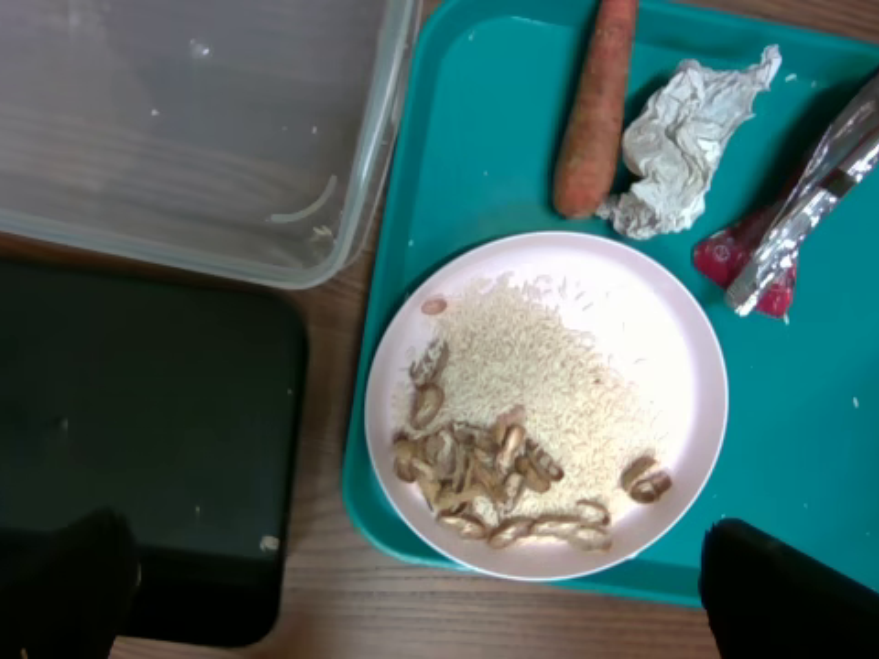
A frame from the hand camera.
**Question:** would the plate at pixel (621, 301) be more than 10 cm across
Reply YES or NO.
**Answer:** YES

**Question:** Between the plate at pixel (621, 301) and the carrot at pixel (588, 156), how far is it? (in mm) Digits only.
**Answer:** 77

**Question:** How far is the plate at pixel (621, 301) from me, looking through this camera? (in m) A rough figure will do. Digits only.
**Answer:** 0.31

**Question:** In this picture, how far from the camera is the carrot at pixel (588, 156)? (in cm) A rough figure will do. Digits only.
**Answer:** 27

